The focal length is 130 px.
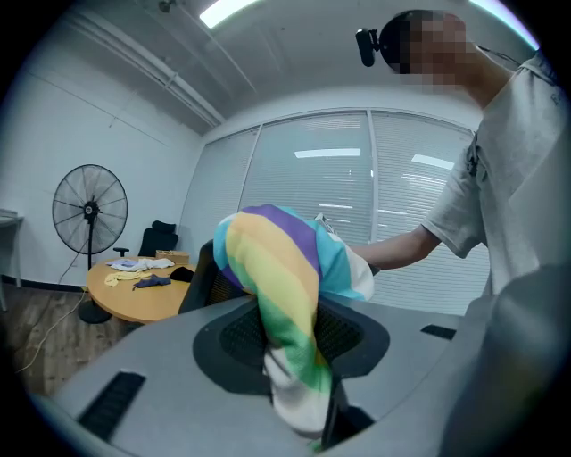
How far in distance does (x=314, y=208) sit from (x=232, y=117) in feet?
6.442

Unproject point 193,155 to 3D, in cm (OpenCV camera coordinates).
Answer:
(-147.5, -112.1, 174.0)

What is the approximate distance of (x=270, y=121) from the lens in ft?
4.104

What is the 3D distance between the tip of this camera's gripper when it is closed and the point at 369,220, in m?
0.850

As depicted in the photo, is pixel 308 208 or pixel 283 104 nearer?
pixel 308 208

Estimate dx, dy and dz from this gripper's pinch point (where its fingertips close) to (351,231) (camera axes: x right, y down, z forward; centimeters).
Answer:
(40.5, -1.9, 69.6)

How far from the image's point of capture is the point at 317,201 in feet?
3.036

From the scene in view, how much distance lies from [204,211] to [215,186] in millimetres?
313

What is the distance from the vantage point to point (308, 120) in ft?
3.602

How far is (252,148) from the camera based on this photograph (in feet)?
4.180

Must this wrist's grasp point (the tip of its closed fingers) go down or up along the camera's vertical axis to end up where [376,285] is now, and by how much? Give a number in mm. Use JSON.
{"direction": "down", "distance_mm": 306}

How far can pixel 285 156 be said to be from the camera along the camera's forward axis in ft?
3.630

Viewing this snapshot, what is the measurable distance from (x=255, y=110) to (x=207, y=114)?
777mm

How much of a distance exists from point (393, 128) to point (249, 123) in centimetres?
156.2

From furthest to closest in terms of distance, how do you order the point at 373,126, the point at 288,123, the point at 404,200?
the point at 288,123 > the point at 373,126 > the point at 404,200

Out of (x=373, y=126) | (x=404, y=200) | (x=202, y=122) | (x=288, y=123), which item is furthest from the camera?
(x=202, y=122)

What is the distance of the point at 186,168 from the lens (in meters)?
1.672

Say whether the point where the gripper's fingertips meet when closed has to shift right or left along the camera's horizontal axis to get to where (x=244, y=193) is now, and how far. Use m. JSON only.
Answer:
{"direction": "left", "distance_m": 0.400}

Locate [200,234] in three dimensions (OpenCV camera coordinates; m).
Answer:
(-0.970, 0.091, 1.369)

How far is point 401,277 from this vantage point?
0.635m

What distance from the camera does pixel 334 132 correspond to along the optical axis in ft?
3.185

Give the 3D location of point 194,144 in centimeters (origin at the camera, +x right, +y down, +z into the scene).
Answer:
(-149.5, -133.6, 173.0)

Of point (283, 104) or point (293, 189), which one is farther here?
point (283, 104)

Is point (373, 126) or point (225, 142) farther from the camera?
point (225, 142)

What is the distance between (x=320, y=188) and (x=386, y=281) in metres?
0.752

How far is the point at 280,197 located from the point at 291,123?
82.7 cm

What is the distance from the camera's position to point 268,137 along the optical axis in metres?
1.231
